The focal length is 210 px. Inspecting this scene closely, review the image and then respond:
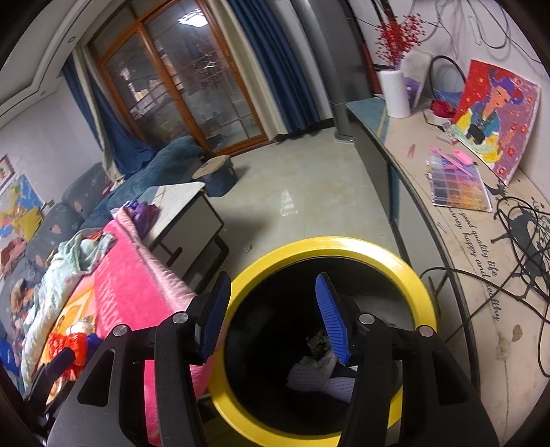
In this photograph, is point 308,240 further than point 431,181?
No

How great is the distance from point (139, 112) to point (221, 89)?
47.96 inches

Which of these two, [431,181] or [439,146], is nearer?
[431,181]

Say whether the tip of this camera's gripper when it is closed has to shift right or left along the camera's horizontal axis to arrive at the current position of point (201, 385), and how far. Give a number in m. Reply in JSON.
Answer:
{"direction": "left", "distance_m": 0.078}

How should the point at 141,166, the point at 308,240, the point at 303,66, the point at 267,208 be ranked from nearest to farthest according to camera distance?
the point at 308,240
the point at 267,208
the point at 303,66
the point at 141,166

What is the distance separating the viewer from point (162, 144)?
94.81 inches

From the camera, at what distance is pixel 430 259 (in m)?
0.354

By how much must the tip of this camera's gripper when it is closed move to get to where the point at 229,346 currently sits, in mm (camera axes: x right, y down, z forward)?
(-59, 123, 113)

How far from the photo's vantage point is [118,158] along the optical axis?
1971 mm

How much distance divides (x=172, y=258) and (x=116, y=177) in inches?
80.67

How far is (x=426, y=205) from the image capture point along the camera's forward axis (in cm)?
34.3

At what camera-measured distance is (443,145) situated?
1.428 ft

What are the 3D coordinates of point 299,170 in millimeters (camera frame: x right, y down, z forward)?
(192, -405, 1511)

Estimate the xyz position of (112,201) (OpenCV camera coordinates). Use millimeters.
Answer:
(-1677, -248, 1715)

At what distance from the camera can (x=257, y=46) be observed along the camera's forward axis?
128.3 cm

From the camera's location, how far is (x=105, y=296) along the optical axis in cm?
31.7

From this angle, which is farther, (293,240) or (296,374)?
(293,240)

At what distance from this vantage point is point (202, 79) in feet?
6.052

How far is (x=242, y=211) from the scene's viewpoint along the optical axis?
1391 millimetres

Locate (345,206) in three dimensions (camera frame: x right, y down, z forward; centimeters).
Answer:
(37.9, -10.0, 106.8)

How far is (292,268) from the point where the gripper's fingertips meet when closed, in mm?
177

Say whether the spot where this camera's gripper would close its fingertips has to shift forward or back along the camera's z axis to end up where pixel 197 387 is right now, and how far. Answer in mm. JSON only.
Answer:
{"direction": "forward", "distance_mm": 34}

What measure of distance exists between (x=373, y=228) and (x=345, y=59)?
4.104 ft

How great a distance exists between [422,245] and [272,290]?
1.211ft

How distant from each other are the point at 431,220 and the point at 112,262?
71.6 cm

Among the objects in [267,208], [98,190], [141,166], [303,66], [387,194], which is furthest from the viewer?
[98,190]

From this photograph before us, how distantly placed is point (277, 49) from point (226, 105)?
940 millimetres
